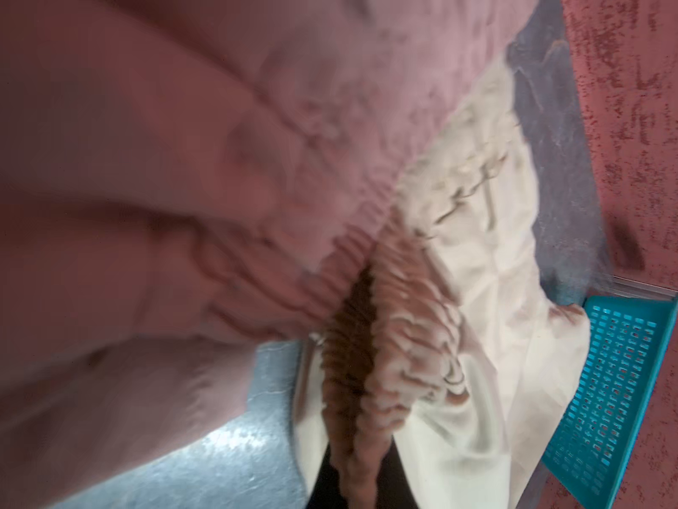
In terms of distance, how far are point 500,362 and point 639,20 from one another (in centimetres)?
29.6

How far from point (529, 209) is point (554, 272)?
17.9 centimetres

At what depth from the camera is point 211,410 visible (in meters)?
0.092

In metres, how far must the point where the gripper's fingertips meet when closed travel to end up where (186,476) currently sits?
0.077

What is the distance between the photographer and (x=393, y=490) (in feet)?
0.198

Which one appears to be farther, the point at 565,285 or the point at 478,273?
the point at 565,285

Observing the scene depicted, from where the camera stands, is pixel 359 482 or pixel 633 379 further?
pixel 633 379

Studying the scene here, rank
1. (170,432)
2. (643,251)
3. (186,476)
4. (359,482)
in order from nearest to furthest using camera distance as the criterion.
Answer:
(359,482) → (170,432) → (186,476) → (643,251)

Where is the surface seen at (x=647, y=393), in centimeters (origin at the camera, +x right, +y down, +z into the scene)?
(43.1, 18.1, 36.7)

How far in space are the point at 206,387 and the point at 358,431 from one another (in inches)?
1.89

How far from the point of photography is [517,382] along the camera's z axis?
10.06 inches

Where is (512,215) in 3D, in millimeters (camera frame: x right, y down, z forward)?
(123, -26, 192)

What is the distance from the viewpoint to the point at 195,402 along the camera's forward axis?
3.52 inches

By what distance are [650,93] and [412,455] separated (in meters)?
0.394

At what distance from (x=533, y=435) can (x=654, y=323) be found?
0.263 metres

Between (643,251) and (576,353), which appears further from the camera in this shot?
(643,251)

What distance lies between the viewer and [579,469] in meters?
0.418

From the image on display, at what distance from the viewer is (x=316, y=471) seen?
152 mm

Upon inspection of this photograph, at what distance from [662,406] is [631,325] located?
36.9 cm

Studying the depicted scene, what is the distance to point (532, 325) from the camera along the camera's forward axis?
255 mm

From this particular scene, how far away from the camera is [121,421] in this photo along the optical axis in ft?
0.254

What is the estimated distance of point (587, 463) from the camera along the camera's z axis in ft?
1.350

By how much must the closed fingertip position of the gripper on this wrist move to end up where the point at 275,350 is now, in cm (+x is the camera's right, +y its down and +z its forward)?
(-3.4, -1.1, 3.5)

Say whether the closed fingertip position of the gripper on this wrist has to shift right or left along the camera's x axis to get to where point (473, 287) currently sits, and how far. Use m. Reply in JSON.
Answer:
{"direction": "right", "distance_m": 0.077}

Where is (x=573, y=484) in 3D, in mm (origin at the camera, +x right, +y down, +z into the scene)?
(367, 335, 421)

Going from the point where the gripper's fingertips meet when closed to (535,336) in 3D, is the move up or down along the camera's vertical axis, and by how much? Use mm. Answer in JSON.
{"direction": "down", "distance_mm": 26}

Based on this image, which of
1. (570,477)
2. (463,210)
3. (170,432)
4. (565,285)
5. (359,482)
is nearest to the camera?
(359,482)
